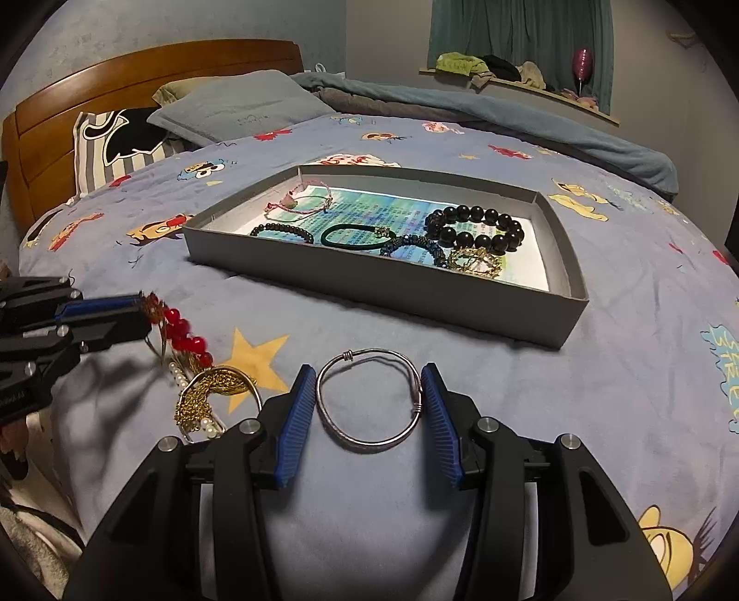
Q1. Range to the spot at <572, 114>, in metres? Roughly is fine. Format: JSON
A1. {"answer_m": 1.33}

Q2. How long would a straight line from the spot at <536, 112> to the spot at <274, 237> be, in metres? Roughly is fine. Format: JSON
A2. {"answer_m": 1.17}

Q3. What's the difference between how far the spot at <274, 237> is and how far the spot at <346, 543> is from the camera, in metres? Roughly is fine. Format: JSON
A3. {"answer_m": 0.16}

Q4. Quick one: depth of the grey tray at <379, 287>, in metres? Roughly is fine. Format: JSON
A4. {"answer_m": 0.15}

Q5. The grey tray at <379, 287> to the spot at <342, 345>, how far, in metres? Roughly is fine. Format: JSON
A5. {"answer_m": 0.04}

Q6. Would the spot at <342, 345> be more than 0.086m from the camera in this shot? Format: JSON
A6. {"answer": true}

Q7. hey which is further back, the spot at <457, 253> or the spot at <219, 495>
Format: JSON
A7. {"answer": "spot at <457, 253>"}

